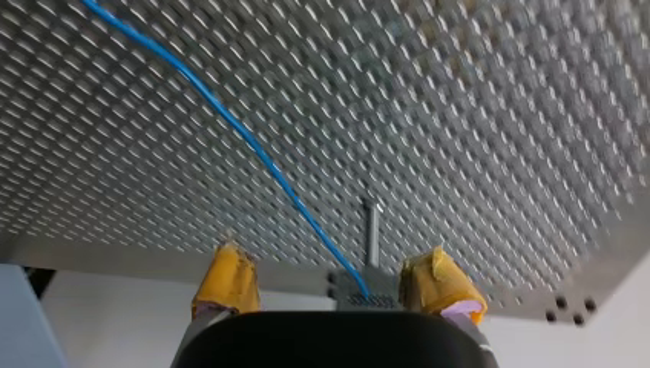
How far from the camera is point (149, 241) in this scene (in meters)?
0.48

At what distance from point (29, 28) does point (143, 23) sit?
0.267ft

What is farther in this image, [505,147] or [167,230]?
[167,230]

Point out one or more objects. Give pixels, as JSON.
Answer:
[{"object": "grey block", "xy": [384, 285]}]

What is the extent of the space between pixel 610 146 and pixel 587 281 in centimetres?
17.9

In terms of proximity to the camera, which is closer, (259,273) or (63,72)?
(63,72)

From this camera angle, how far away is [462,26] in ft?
0.93

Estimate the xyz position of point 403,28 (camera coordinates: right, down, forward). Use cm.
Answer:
(4.8, -10.4, 28.7)

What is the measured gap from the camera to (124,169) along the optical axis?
15.93 inches

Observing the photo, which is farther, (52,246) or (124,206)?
(52,246)

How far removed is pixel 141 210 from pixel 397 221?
24.4 centimetres

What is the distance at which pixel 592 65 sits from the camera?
0.962ft

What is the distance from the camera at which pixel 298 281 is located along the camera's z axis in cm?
51.1

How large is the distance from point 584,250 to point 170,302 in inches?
29.83

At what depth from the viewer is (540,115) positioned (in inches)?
12.76

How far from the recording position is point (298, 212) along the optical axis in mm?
425

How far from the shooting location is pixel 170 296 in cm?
93.0

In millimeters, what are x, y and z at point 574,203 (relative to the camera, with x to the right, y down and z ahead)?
(204, 5, 383)
